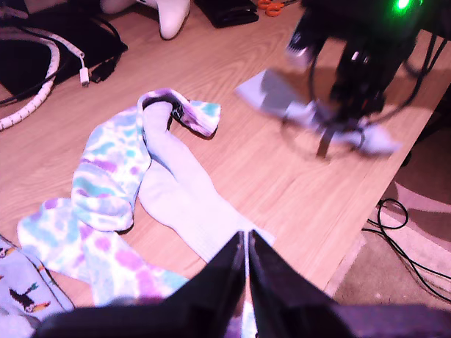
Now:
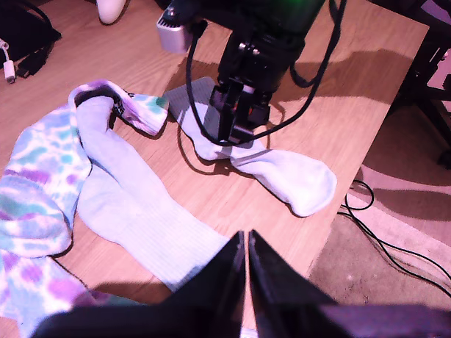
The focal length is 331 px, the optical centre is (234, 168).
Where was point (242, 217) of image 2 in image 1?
[279, 214]
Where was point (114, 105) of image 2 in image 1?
[174, 110]
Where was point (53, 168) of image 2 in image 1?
[119, 160]
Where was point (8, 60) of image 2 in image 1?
[83, 67]
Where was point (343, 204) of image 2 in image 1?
[375, 222]
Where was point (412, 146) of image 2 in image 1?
out of view
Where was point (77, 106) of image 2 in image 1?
[144, 109]
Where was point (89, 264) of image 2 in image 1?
[146, 242]
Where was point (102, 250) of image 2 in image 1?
[158, 232]
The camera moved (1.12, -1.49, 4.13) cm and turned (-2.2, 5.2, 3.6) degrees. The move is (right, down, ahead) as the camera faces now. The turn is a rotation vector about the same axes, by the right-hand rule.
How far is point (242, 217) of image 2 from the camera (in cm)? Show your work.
Same point in image 1: (279, 214)
Lens distortion: small
Without the rotation = (279, 214) rotated by (2.2, -5.2, -3.6) degrees = (251, 199)
Shift in y = 199 - 217 = -18 px
Pixels from centre = 199 - 168 = 31 px
Depth = (focal length × move down - pixels from centre × move ahead) / shift = (331 × (-1.49) - 31 × 4.13) / (-18) = (-493.19 - 128.03) / (-18) = -621.22 / (-18) = 34.5 cm
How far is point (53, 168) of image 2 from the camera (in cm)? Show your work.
Same point in image 1: (119, 160)
Lens distortion: small
Without the rotation = (119, 160) rotated by (2.2, -5.2, -3.6) degrees = (83, 155)
Shift in x = 83 - 53 = 30 px
Pixels from centre = 83 - 234 = -151 px
Depth = (focal length × move right - pixels from centre × move ahead) / shift = (331 × 1.12 - (-151) × 4.13) / 30 = (370.72 - (-623.63)) / 30 = 994.35 / 30 = 33.1 cm
